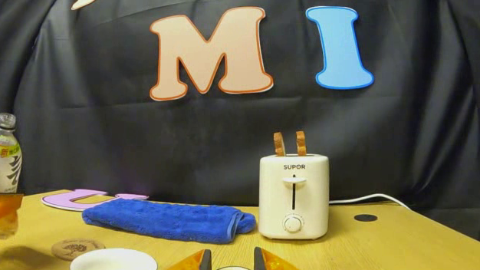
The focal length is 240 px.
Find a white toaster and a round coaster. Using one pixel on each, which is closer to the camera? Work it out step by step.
White toaster: at (294, 175), depth ≈ 41.6 cm
Round coaster: at (66, 249), depth ≈ 31.6 cm
Comparison: 31.6 < 41.6
Closer: round coaster
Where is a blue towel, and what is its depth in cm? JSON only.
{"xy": [189, 222], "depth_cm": 47.9}
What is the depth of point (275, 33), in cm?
69.6
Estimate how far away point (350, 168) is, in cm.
66.9
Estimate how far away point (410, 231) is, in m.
0.385
